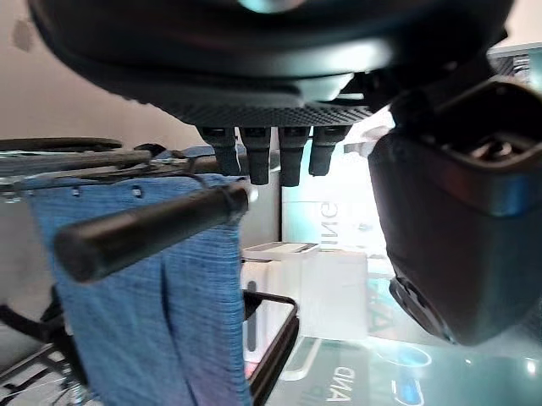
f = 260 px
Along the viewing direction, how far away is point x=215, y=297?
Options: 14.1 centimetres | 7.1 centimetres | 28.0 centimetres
28.0 centimetres
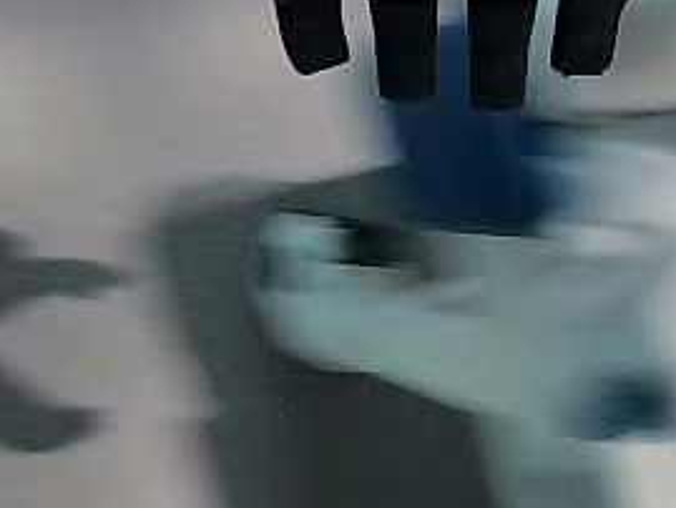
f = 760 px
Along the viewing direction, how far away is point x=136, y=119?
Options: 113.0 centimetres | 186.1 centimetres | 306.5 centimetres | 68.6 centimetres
68.6 centimetres
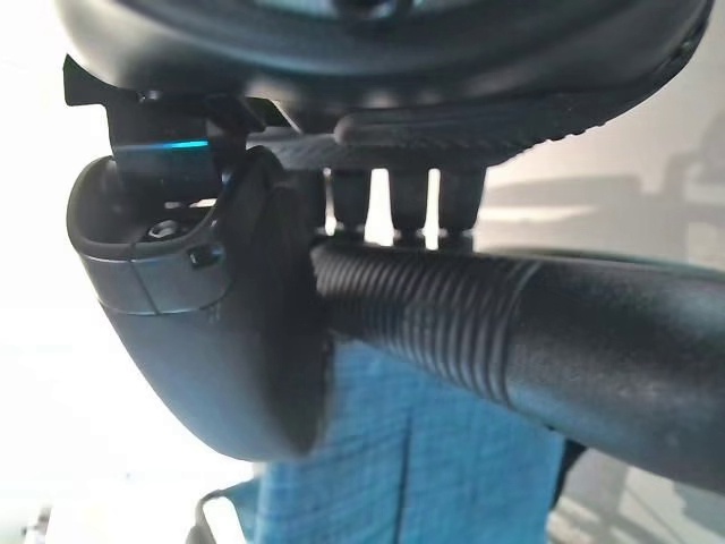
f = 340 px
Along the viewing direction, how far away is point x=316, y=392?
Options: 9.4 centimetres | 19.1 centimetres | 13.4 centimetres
9.4 centimetres
